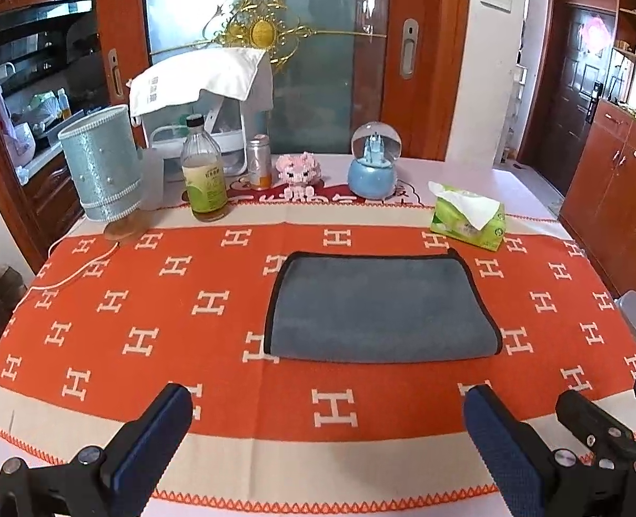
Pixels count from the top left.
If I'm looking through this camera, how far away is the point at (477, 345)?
Depth: 35.8 cm.
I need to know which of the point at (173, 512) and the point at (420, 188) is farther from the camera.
That's the point at (420, 188).
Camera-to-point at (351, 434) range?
The camera is 29.9 cm from the point at (351, 434).
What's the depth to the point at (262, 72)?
It's roughly 66.3 cm from the lens.
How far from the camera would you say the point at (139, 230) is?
I'd say 55.5 cm.
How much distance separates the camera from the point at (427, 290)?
Roughly 44.2 cm.
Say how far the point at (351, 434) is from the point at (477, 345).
Approximately 19.2 cm.
